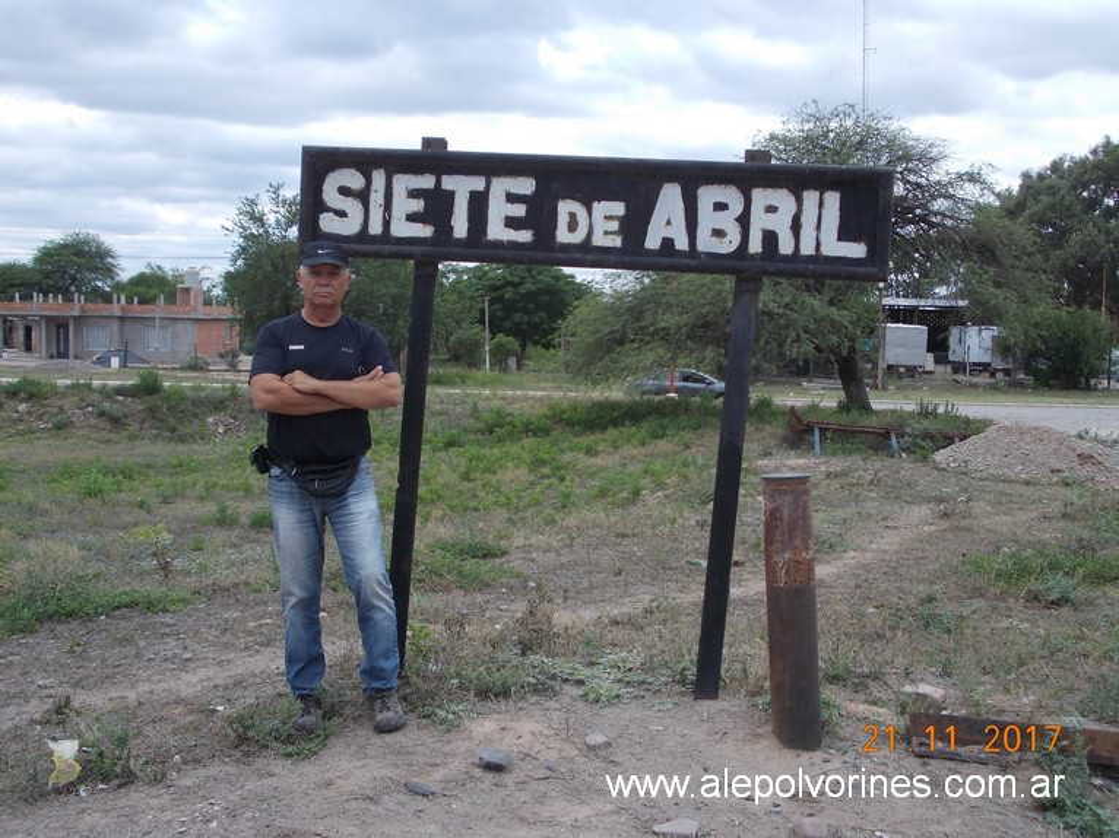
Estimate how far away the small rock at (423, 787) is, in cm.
441.7
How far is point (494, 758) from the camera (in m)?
4.626
